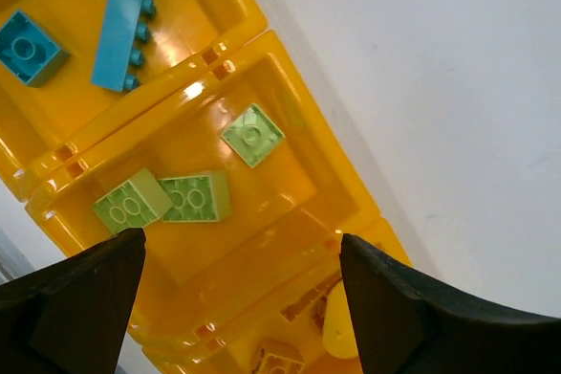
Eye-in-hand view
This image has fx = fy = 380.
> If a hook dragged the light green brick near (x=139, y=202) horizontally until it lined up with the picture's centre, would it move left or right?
Right
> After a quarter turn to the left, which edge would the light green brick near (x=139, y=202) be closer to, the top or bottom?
Bottom
